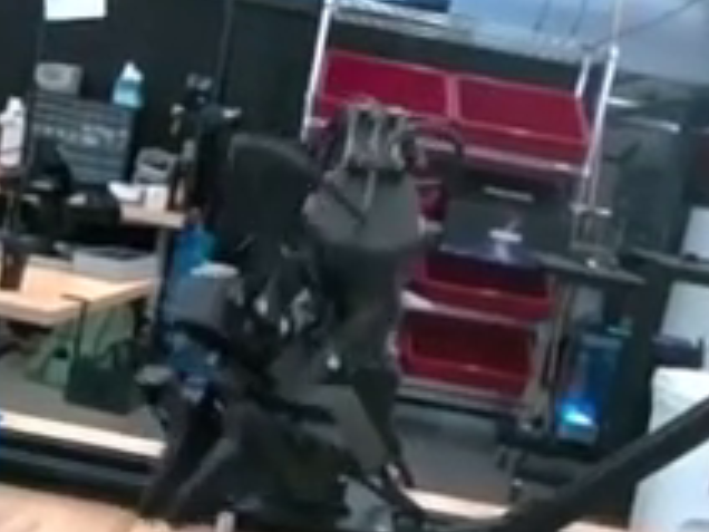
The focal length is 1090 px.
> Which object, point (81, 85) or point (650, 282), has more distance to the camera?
point (81, 85)
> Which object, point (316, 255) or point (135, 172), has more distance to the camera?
point (135, 172)
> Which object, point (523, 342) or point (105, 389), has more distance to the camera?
point (523, 342)
